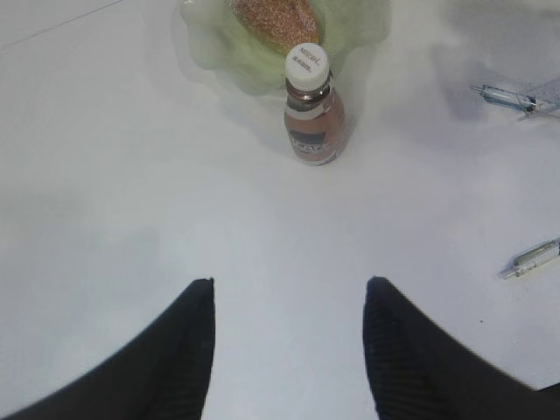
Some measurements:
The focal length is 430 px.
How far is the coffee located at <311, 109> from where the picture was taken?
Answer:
35.3 centimetres
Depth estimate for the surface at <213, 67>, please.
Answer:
45.7 centimetres
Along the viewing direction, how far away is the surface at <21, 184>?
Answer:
51.5 centimetres
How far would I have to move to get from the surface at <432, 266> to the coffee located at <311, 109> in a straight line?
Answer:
19.9 centimetres
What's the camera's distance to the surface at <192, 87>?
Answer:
51.2 centimetres
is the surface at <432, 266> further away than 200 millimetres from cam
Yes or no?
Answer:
Yes
